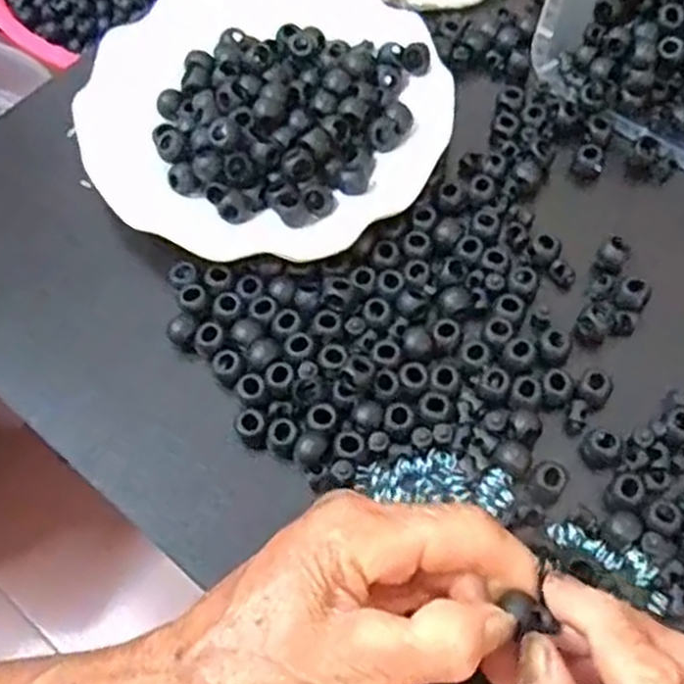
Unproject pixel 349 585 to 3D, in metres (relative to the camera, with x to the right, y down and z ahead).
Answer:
(0.002, 0.076, 0.247)

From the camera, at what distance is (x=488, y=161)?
0.39 m

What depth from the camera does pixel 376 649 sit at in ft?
0.76

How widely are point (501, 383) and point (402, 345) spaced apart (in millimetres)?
46

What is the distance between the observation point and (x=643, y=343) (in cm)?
39.4

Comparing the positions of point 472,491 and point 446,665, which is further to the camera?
point 472,491

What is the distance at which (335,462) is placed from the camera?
1.065 ft

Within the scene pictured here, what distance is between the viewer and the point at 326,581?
0.799ft

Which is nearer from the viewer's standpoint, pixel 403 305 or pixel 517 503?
pixel 517 503

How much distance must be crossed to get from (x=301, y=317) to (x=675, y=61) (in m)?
0.23

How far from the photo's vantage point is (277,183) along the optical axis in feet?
1.24

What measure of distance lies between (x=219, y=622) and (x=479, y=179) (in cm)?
24.1

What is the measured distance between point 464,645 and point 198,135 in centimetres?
26.1

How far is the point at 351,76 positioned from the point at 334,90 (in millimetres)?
14

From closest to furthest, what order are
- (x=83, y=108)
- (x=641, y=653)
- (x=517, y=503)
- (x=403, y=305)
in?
(x=641, y=653) < (x=517, y=503) < (x=403, y=305) < (x=83, y=108)

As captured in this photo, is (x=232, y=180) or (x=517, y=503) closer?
(x=517, y=503)

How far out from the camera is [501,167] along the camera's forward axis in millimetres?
390

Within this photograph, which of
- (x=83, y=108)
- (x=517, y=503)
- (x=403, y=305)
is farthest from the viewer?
(x=83, y=108)

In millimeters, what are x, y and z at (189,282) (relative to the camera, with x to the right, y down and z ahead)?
(-70, -27, 366)

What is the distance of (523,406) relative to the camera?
1.096ft

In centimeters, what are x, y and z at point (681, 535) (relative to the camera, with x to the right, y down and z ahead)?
(13.4, 7.6, 30.6)

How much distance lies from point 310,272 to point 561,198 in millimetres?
140

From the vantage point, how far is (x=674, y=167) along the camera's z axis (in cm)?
39.0
